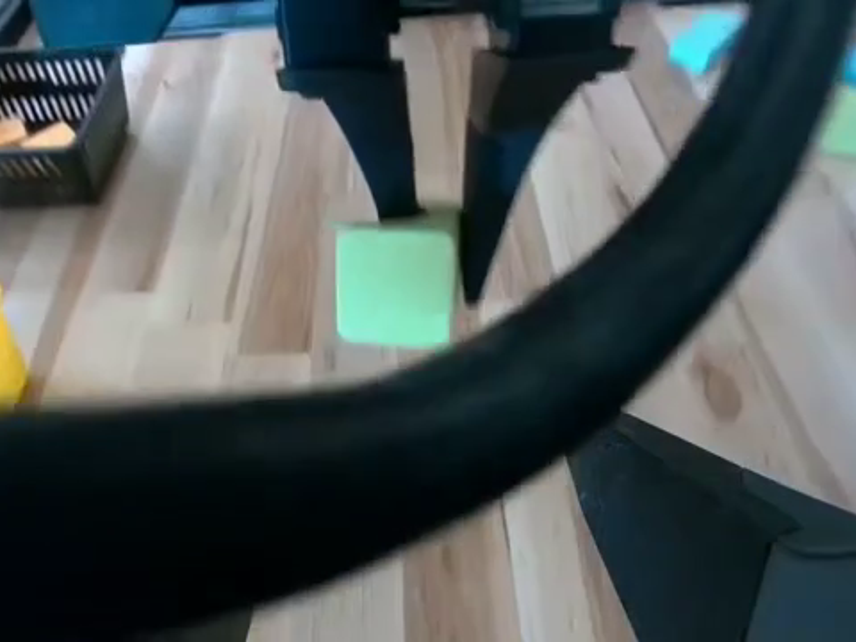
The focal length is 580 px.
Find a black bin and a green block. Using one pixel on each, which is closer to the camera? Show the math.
Black bin: at (43, 88), depth ≈ 39.1 cm
Green block: at (396, 257), depth ≈ 12.9 cm
Compare the depths: 12.9 < 39.1
Closer: green block
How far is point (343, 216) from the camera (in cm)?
35.2
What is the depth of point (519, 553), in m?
0.234
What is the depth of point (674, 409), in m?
0.268
